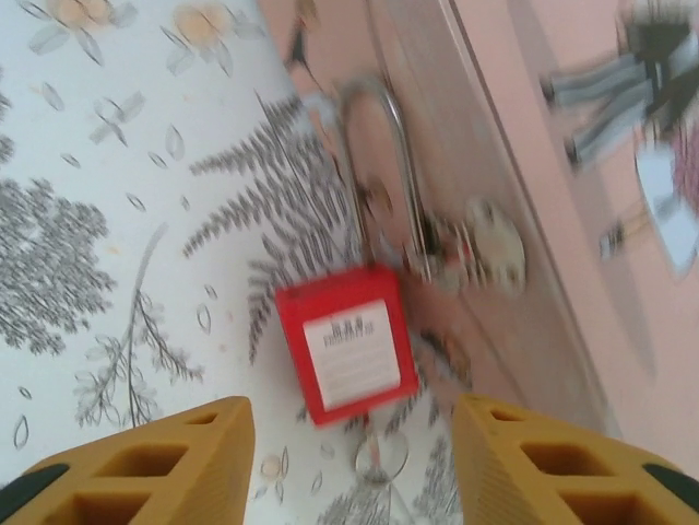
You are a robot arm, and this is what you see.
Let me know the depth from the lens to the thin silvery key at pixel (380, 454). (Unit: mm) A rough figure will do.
171

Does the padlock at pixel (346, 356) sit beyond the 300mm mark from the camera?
no

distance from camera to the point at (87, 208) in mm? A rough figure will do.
133

